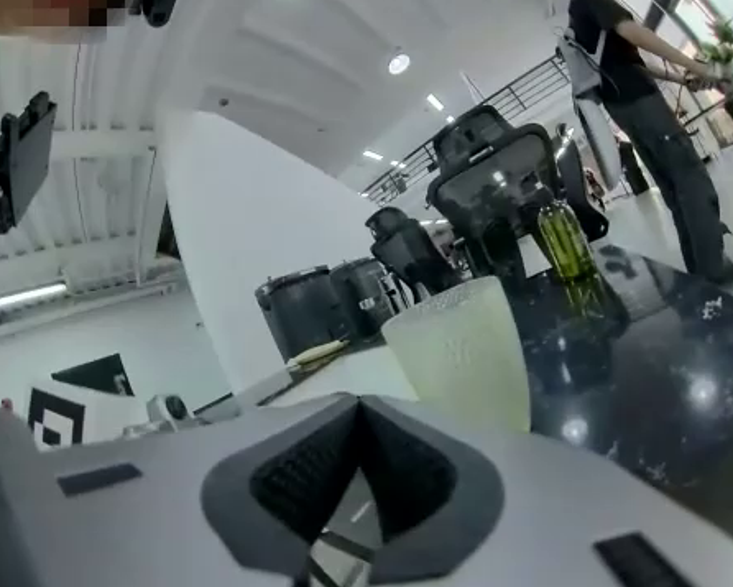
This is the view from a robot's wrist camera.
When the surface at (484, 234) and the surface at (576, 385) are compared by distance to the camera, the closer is the surface at (576, 385).
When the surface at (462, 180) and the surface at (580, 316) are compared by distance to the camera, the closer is the surface at (580, 316).
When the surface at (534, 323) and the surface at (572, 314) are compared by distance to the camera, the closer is the surface at (572, 314).
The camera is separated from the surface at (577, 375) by 15cm.
